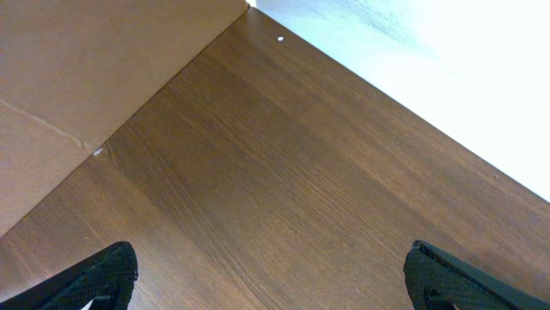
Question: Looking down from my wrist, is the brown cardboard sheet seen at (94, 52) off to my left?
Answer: yes

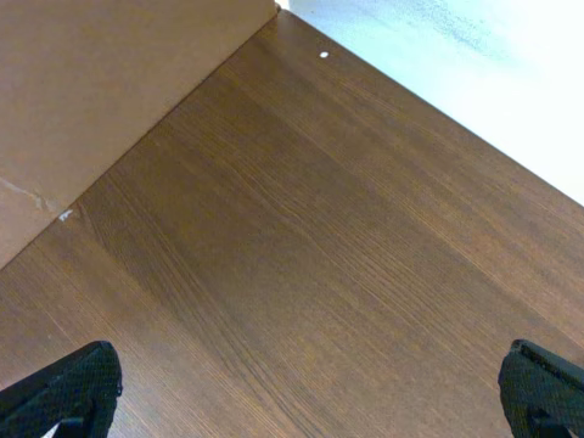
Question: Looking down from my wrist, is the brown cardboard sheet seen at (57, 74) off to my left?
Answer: yes

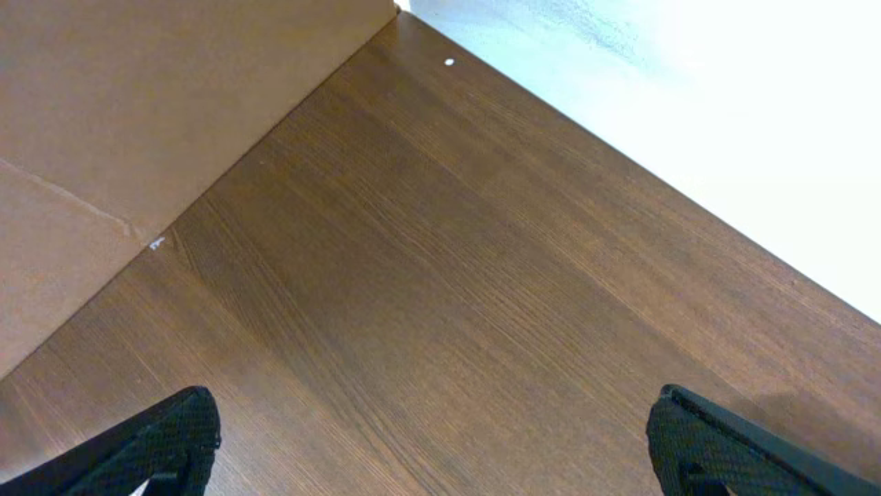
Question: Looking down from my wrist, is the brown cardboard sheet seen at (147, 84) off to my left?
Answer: yes

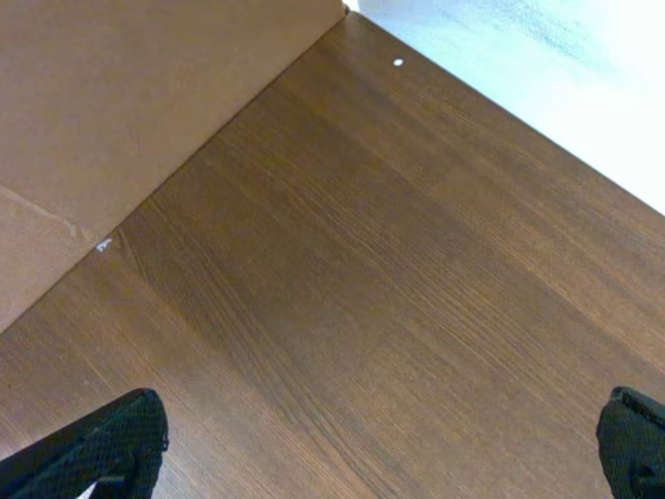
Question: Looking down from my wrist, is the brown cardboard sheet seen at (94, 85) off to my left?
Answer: yes

